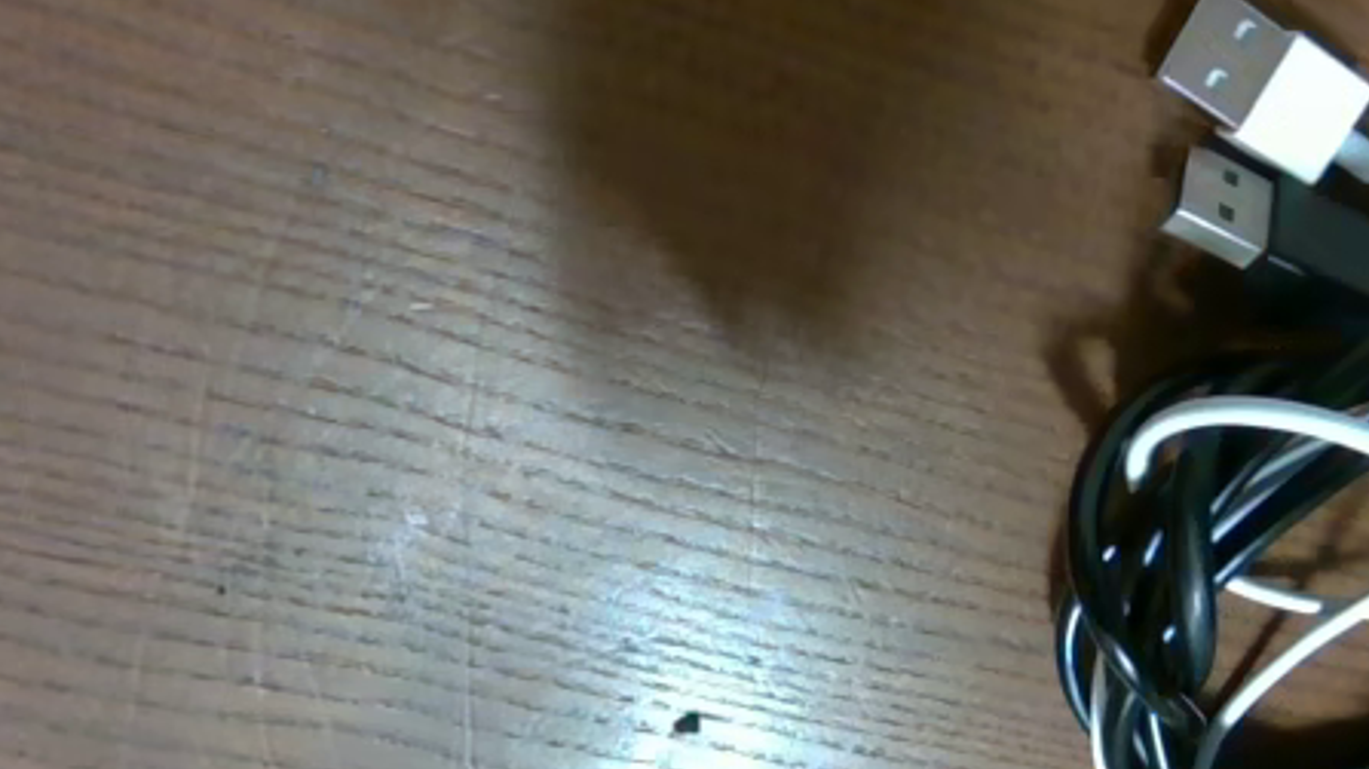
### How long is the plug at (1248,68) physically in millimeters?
It's about 24 mm long.

